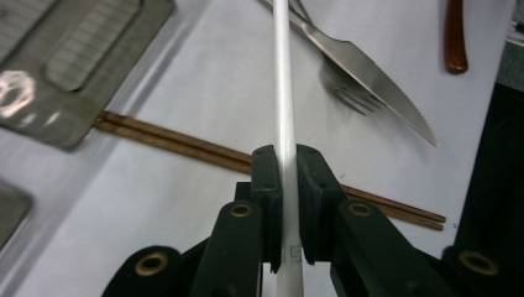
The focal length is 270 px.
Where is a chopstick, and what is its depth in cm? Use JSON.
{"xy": [115, 124], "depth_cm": 19.6}
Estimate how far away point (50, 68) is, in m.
0.146
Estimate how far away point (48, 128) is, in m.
0.162
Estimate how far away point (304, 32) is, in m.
0.209
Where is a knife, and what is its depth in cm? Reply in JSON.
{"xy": [342, 52], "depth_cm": 20.0}
